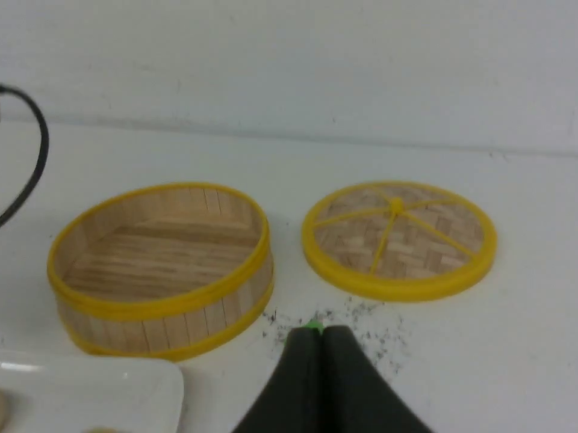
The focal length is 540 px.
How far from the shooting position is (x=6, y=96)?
1061 mm

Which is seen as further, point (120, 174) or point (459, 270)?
point (120, 174)

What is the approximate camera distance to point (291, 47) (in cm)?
83.0

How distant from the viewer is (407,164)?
2.672ft

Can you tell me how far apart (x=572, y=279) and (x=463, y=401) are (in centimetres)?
21.2

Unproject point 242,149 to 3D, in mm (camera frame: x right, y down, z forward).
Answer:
(-75, -110, 897)

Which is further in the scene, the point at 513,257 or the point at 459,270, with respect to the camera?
the point at 513,257

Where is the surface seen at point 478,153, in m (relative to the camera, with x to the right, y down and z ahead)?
(0.290, -0.097, 0.834)

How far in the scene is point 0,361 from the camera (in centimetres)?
49.1

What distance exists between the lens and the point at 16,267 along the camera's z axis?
25.60 inches

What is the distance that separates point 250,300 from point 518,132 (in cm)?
50.6

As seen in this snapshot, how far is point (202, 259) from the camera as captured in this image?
58.4 cm

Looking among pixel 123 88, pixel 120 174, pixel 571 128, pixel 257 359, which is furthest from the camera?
pixel 123 88

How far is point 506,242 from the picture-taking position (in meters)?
0.624

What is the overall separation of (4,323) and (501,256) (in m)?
0.530

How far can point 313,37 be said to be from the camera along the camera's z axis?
2.664 feet

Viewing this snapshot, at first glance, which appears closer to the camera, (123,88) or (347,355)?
(347,355)

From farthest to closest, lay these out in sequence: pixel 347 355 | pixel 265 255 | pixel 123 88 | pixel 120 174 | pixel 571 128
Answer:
pixel 123 88
pixel 120 174
pixel 571 128
pixel 265 255
pixel 347 355

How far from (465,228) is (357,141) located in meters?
0.316

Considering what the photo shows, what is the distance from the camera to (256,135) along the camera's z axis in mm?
931

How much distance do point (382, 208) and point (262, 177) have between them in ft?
0.795

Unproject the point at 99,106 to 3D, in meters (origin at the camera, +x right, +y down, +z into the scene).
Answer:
(-0.342, -0.200, 1.000)

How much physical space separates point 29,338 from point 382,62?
0.584m
